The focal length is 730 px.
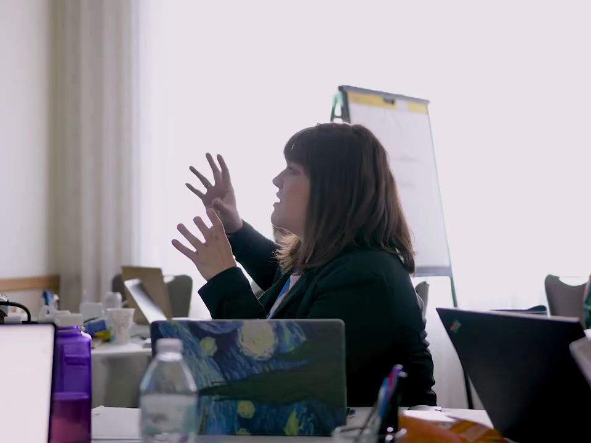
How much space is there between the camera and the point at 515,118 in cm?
466

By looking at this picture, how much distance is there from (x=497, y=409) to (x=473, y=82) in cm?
375

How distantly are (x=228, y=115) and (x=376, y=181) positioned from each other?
3008 millimetres

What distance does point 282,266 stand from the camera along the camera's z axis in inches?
81.1

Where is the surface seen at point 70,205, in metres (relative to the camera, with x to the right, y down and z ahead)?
(-1.45, -0.10, 4.69)

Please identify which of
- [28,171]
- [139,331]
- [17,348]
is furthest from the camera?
[28,171]

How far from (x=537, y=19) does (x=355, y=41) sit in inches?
46.8

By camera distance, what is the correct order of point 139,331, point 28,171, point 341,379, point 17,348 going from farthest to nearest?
point 28,171 > point 139,331 > point 341,379 > point 17,348

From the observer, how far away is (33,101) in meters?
4.40

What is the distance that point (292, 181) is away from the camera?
5.91ft

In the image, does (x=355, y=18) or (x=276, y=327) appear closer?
(x=276, y=327)

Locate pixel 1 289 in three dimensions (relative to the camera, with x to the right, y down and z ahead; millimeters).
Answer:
(-1569, 363, 3889)

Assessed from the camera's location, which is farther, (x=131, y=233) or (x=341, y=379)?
(x=131, y=233)

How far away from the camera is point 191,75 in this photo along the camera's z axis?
4.71m

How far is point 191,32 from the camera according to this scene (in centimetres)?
473

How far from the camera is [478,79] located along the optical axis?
15.3 feet

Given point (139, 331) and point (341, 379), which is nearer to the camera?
point (341, 379)

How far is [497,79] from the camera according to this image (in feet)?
15.3

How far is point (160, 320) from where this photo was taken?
3.99ft

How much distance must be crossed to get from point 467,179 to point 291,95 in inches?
48.5

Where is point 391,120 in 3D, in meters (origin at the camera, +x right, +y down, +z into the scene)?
(0.49, -0.51, 3.68)

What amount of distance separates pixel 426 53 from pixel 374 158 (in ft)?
10.1

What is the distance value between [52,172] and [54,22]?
3.18ft
